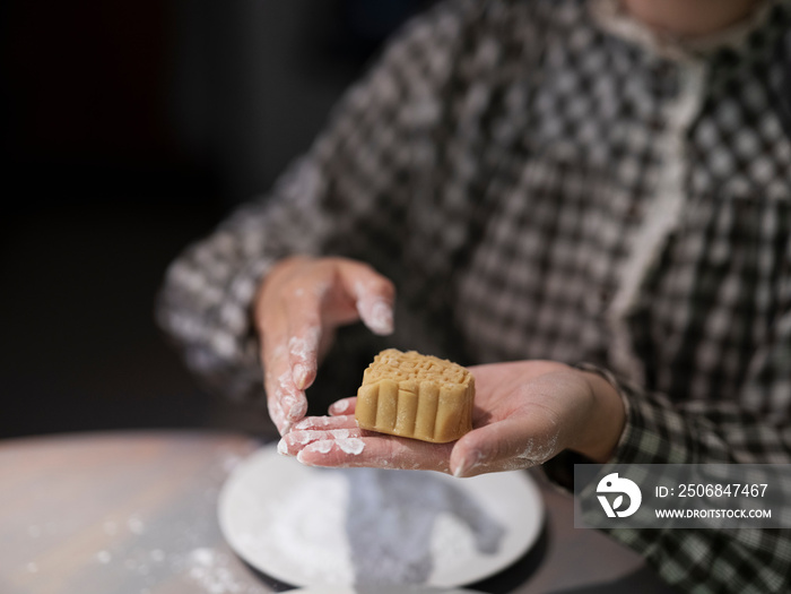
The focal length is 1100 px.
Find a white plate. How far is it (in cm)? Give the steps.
Location: (375, 523)
Edges: (219, 516), (540, 530)
Apparent span = √((540 − 219)² + (530 − 516)²) = 321 px
Actual span ≈ 18.2 cm
Depth = focal length × actual span / apparent span = 1100 × 18.2 / 321 = 62.4 cm
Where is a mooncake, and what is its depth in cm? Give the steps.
Location: (416, 397)
Edges: (358, 389), (471, 405)
Apparent span = √((471 − 358)² + (405 − 389)²) = 114 px
Actual span ≈ 5.6 cm
Depth = focal length × actual span / apparent span = 1100 × 5.6 / 114 = 54.0 cm
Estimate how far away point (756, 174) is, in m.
0.681
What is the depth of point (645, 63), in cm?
70.8
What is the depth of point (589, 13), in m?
0.741
